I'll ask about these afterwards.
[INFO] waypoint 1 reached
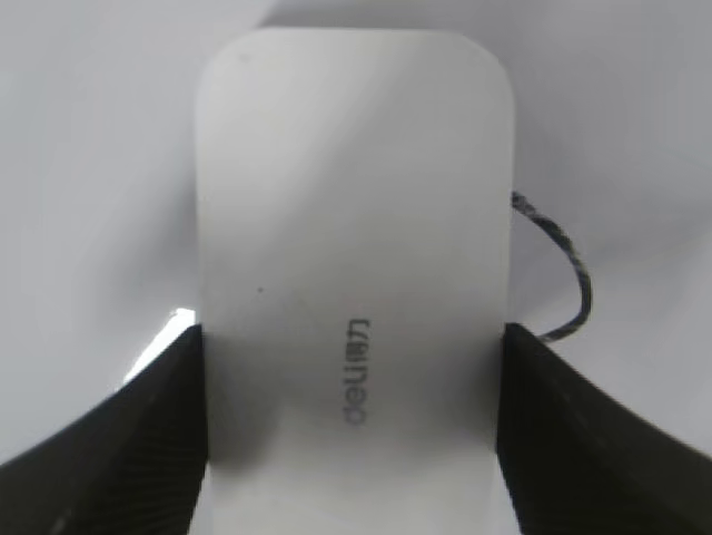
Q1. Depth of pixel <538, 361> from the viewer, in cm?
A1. 9.8 cm

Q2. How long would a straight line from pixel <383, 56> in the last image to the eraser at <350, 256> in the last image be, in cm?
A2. 3.7 cm

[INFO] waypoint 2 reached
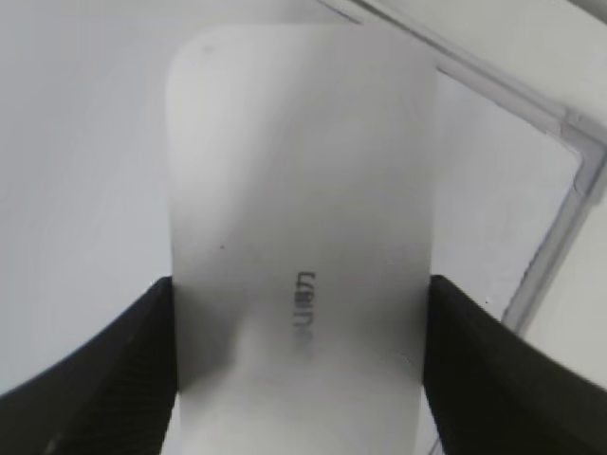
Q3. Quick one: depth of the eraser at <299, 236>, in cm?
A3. 10.5 cm

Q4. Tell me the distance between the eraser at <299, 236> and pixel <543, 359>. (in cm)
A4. 5.3 cm

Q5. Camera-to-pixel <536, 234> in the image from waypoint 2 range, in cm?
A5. 30.1 cm

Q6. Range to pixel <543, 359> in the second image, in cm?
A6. 8.2 cm

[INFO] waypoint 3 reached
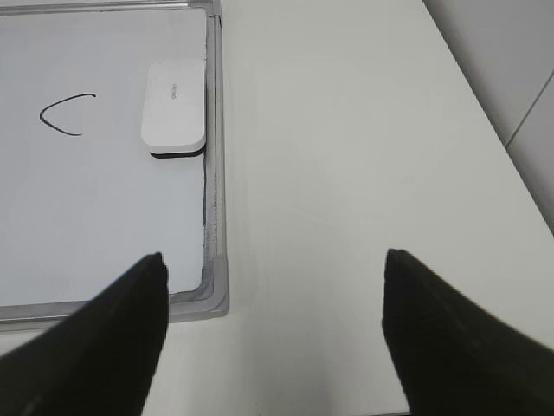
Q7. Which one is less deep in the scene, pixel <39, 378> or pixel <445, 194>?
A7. Pixel <39, 378>

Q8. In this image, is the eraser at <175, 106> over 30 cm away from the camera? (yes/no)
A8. Yes

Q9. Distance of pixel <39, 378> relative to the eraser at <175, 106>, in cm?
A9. 41.5 cm

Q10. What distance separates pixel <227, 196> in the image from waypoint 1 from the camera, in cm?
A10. 10.1 cm

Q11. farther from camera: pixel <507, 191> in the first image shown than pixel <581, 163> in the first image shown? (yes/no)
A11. No

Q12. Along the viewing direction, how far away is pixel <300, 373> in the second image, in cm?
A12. 11.1 cm

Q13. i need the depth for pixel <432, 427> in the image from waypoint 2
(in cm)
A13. 30.0 cm

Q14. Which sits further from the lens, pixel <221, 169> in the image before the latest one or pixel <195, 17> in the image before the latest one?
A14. Pixel <195, 17> in the image before the latest one

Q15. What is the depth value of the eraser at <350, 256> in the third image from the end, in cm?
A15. 10.3 cm

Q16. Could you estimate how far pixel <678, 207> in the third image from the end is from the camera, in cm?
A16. 15.7 cm

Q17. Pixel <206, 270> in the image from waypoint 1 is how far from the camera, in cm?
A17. 10.3 cm

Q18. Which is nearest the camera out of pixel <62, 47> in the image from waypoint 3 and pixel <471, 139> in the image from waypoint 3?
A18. Pixel <471, 139> in the image from waypoint 3

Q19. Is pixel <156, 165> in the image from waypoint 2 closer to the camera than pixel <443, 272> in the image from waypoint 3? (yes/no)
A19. Yes

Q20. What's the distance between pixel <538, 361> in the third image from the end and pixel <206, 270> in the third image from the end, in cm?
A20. 6.3 cm

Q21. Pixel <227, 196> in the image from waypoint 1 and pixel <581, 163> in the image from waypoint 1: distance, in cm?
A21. 10.2 cm

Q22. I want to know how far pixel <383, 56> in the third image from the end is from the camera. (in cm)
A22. 9.8 cm

